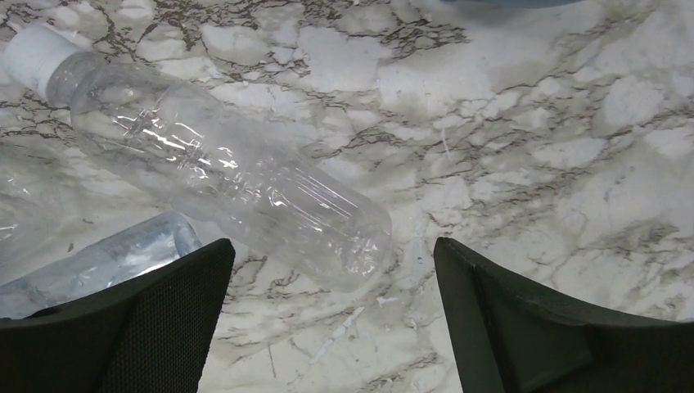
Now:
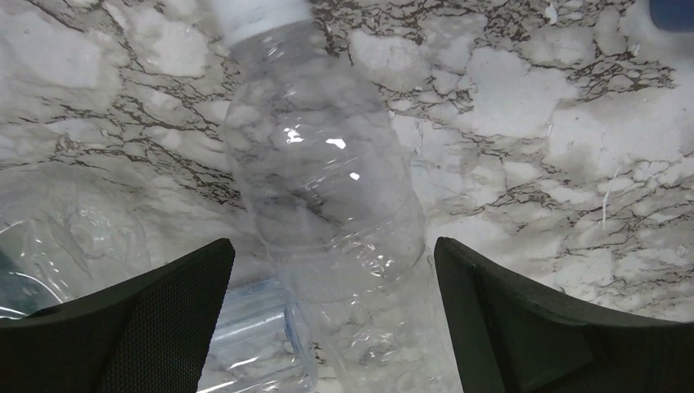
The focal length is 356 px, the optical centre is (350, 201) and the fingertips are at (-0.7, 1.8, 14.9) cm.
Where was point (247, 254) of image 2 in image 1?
[149, 206]
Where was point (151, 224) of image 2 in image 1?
[67, 188]
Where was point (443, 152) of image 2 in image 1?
[294, 108]
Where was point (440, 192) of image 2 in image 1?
[300, 141]
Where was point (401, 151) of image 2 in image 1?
[258, 111]
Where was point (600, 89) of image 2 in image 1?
[409, 48]
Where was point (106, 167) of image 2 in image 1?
[24, 145]
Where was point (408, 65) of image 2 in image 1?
[250, 45]
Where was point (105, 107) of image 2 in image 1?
[17, 98]
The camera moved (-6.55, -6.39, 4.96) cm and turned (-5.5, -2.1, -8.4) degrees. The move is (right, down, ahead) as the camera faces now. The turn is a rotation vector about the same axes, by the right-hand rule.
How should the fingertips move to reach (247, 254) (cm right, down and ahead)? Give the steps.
In image 1: (149, 206)
Lens distortion: small
Without the rotation = (149, 206) rotated by (5.5, 2.1, 8.4) degrees = (168, 144)
Shift in y = 144 − 254 = -110 px
Pixels from centre = 144 − 201 = -57 px
Depth = (focal length × move down − pixels from centre × move ahead) / shift = (356 × (-6.39) − (-57) × 4.96) / (-110) = (-2274.84 − (-282.72)) / (-110) = -1992.12 / (-110) = 18.1 cm
Right of the camera = (x − centre x) × depth / focal length = (247 − 350) × 18.1 / 356 = -5.2 cm
Down from the camera = (y − centre y) × depth / focal length = (254 − 201) × 18.1 / 356 = 2.7 cm
From the fingertips = (right, down, depth) − fingertips = (-5.2, 2.7, 18.1) − (-0.7, 1.8, 14.9) = (-4.5, 0.9, 3.2) cm
Between the fingers? no
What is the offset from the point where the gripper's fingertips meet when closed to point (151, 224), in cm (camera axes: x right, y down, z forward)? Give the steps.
In image 1: (67, 188)
Lens distortion: small
Without the rotation = (67, 188) rotated by (5.5, 2.1, 8.4) degrees = (91, 115)
Shift in y = 115 − 224 = -109 px
Pixels from centre = 115 − 201 = -86 px
Depth = (focal length × move down − pixels from centre × move ahead) / shift = (356 × (-6.39) − (-86) × 4.96) / (-109) = (-2274.84 − (-426.56)) / (-109) = -1848.28 / (-109) = 17.0 cm
Right of the camera = (x − centre x) × depth / focal length = (151 − 350) × 17.0 / 356 = -9.5 cm
Down from the camera = (y − centre y) × depth / focal length = (224 − 201) × 17.0 / 356 = 1.1 cm
From the fingertips = (right, down, depth) − fingertips = (-9.5, 1.1, 17.0) − (-0.7, 1.8, 14.9) = (-8.8, -0.7, 2.1) cm
Between the fingers? no
